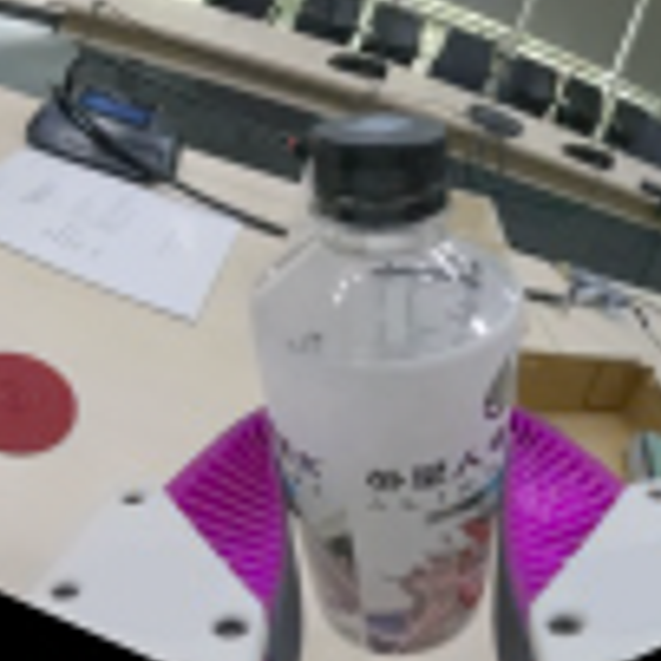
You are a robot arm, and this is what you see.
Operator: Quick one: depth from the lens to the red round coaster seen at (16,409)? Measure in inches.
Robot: 13.1
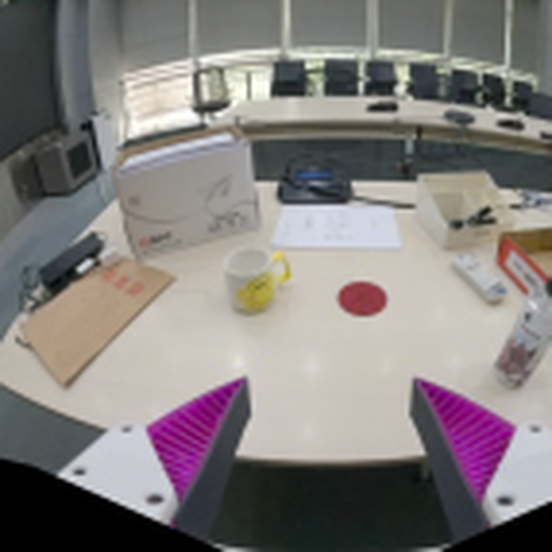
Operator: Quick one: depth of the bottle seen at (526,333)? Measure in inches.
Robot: 13.4
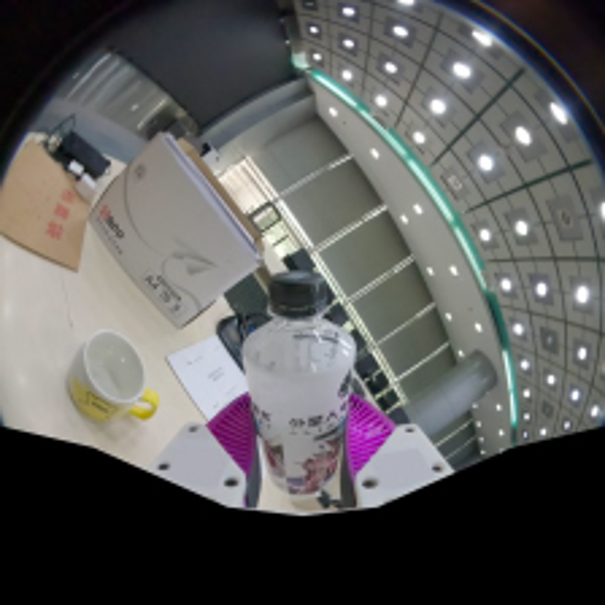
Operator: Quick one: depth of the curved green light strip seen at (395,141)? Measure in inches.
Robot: 104.5
